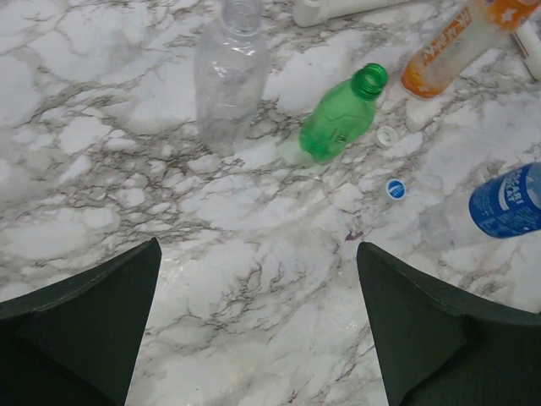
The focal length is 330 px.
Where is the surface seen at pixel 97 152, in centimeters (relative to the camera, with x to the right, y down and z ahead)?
(-20.7, -6.4, 38.7)

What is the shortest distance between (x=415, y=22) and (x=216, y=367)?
0.584 meters

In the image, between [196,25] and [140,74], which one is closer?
[140,74]

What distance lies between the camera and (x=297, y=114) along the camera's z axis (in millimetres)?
451

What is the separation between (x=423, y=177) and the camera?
0.470 metres

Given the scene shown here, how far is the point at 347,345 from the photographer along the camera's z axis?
396 mm

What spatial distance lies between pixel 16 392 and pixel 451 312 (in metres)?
0.094

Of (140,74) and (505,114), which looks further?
(505,114)

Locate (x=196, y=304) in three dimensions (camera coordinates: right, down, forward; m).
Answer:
(-0.087, 0.109, 0.373)

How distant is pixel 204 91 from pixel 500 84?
0.511 metres

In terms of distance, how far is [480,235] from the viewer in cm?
36.1

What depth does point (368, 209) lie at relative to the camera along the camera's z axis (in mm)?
441

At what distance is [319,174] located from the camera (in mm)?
438

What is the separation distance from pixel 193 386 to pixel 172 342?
0.052 meters

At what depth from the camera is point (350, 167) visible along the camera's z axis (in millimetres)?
449

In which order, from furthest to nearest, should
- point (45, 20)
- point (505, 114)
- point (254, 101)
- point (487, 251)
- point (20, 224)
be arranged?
point (505, 114) → point (487, 251) → point (45, 20) → point (20, 224) → point (254, 101)

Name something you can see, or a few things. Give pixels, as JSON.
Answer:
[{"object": "clear bottle", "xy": [231, 77]}]

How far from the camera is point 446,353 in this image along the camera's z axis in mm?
74
